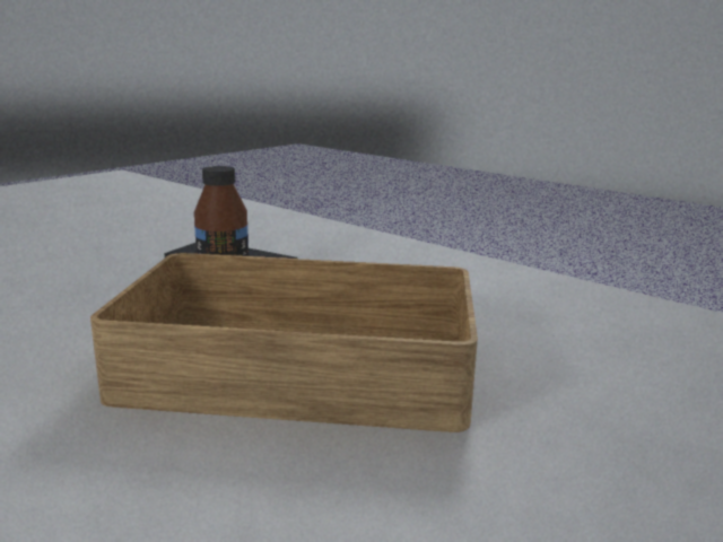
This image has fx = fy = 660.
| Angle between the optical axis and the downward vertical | 71° |
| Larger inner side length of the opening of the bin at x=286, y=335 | 254 millimetres |
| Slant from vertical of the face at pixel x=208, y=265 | 0° |
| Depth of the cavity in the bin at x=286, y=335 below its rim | 60 millimetres |
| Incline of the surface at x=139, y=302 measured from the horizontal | 90° |
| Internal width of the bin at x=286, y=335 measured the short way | 150 millimetres |
